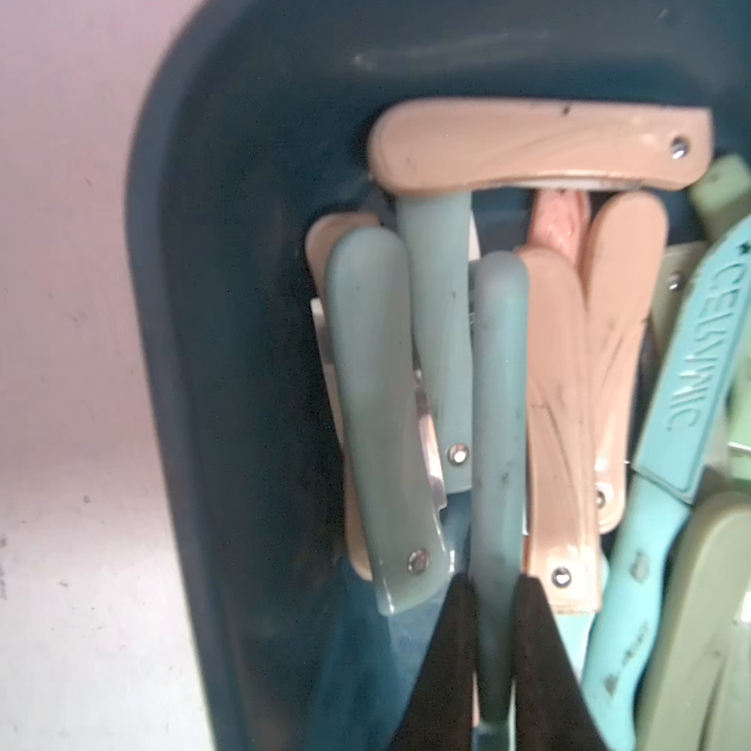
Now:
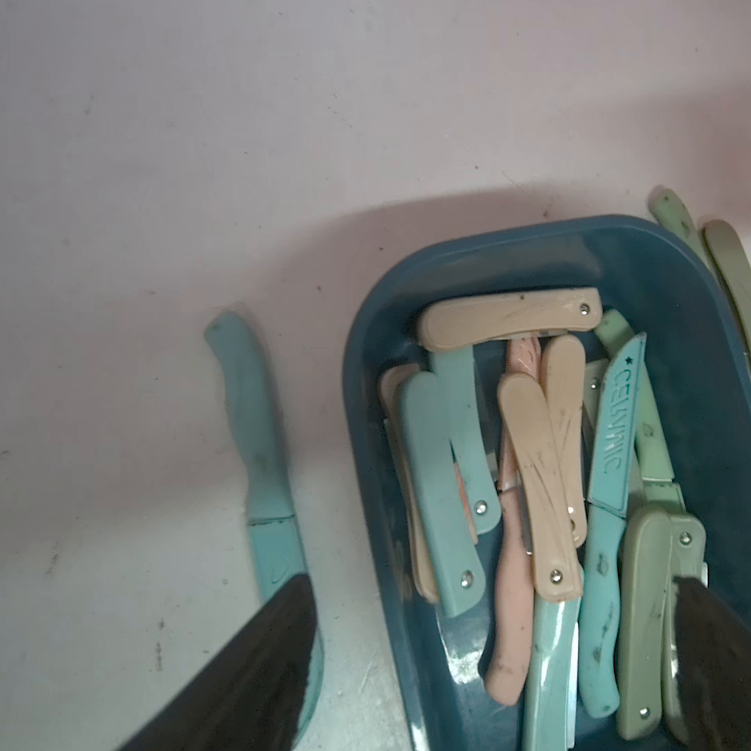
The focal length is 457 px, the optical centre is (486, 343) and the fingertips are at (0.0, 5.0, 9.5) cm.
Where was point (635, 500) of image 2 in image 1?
[712, 479]
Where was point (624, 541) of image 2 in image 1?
[681, 538]
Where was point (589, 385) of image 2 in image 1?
[666, 283]
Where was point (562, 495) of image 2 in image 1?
[590, 456]
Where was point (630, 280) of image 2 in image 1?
out of view
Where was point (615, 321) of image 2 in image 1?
[732, 176]
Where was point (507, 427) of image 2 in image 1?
[510, 338]
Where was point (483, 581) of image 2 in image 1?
[445, 569]
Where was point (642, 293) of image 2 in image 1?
out of view
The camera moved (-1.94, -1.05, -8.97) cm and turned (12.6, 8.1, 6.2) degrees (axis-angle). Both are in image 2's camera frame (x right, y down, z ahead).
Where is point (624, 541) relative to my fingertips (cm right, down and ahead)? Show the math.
Match in image 1: (681, 538)
Lens distortion: small
Without the rotation = (681, 538) rotated by (-12.6, -8.1, -6.2) degrees = (653, 634)
Disparity in y = 634 - 541 = 93 px
Pixels from centre = 634 - 343 = 291 px
Depth = (focal length · move down - pixels from centre · move ahead) / disparity = (457 · (-1.05) - 291 · (-8.97)) / 93 = (-479.85 - (-2610.27)) / 93 = 2130.42 / 93 = 22.9 cm
Right of the camera ≈ 6.9 cm
Down from the camera ≈ 9.3 cm
From the fingertips = (right, down, depth) - fingertips = (6.9, 9.3, 22.9) - (0.0, 5.0, 9.5) = (6.9, 4.3, 13.4) cm
Between the fingers? no
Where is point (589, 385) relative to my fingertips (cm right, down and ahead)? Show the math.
Match in image 1: (666, 283)
Lens distortion: small, but non-square pixels can throw off triangulation
Depth ≈ 23.7 cm
Right of the camera ≈ 5.4 cm
Down from the camera ≈ 2.0 cm
From the fingertips = (right, down, depth) - fingertips = (5.4, 2.0, 23.7) - (0.0, 5.0, 9.5) = (5.4, -3.0, 14.2) cm
Between the fingers? no
